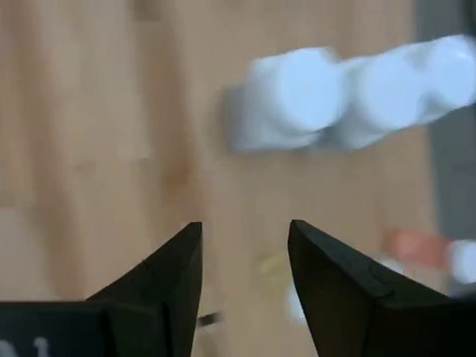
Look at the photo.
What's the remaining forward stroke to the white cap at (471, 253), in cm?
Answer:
7.7 cm
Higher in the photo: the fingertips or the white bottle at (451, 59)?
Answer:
the white bottle at (451, 59)
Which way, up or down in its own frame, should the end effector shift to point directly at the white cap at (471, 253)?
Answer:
down
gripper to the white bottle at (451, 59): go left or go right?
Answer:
right
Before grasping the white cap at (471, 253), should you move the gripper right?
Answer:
yes
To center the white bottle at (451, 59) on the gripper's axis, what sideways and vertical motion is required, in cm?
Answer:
right 11.0 cm; up 5.6 cm
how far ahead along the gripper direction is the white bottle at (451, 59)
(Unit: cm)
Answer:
8.0 cm
